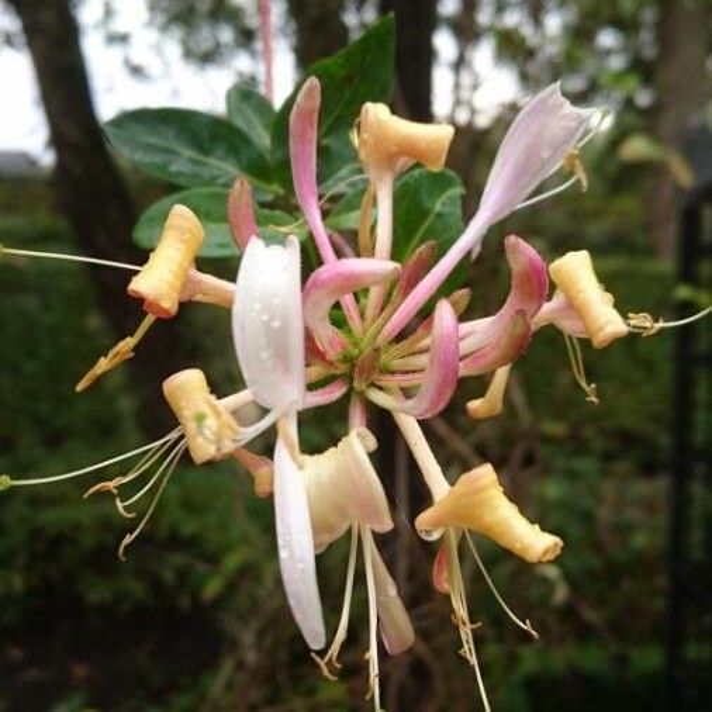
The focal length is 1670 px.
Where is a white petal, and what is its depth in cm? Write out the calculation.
Position in the image: (297, 546)
Opposite edges: (280, 439), (314, 647)
Apparent size = √((314 − 280)² + (647 − 439)²) = 211 px
True size ≈ 2.2 cm
Depth = focal length × true size ÷ apparent size = 1670 × 2.2 ÷ 211 = 17.4 cm
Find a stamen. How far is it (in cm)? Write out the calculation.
Position in the image: (96, 466)
Opposite edges: (11, 486), (179, 431)
Apparent size = √((179 − 11)² + (486 − 431)²) = 177 px
True size ≈ 2.2 cm
Depth = focal length × true size ÷ apparent size = 1670 × 2.2 ÷ 177 = 20.8 cm
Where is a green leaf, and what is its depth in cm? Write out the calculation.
Position in the image: (341, 99)
Opposite edges: (282, 185), (393, 20)
Apparent size = √((393 − 282)² + (185 − 20)²) = 199 px
True size ≈ 3.0 cm
Depth = focal length × true size ÷ apparent size = 1670 × 3.0 ÷ 199 = 25.2 cm
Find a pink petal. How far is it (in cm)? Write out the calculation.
Position in the image: (504, 186)
Opposite edges: (380, 344), (566, 102)
Apparent size = √((566 − 380)² + (344 − 102)²) = 305 px
True size ≈ 3.8 cm
Depth = focal length × true size ÷ apparent size = 1670 × 3.8 ÷ 305 = 20.8 cm
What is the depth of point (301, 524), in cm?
18.0
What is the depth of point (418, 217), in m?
0.23
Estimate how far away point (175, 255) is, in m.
0.19
